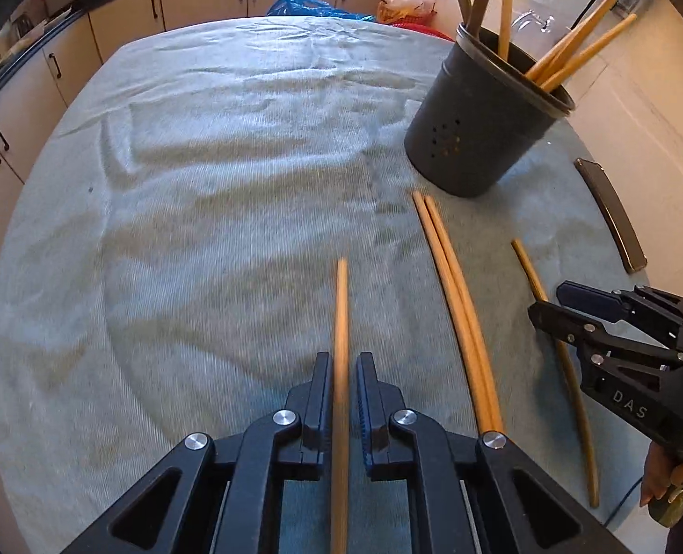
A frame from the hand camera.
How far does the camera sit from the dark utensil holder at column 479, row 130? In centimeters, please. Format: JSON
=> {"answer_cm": 13.1}
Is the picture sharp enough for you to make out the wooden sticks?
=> Yes, the image is clear enough to make out the wooden sticks easily.
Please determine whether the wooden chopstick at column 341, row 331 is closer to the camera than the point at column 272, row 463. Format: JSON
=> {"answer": false}
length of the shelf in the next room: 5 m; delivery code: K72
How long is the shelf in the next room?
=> The shelf in the next room is 5 m long.
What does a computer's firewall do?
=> A firewall monitors network traffic and blocks connections that aren't allowed.
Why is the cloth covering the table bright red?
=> The cloth covering the table isn't bright red; it is blue-grey.
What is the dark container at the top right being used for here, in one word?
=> Storage
